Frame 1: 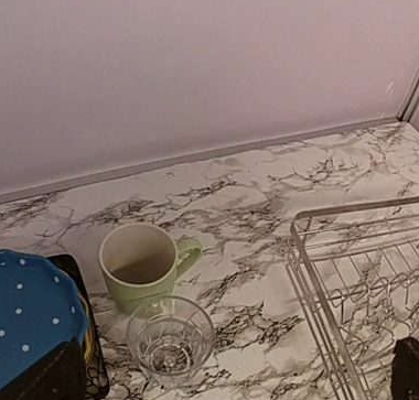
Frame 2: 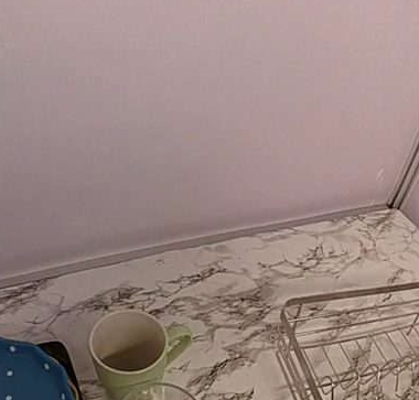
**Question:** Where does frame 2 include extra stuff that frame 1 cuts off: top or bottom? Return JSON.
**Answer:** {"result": "top"}

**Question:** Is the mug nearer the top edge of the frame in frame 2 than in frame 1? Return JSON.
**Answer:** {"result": "no"}

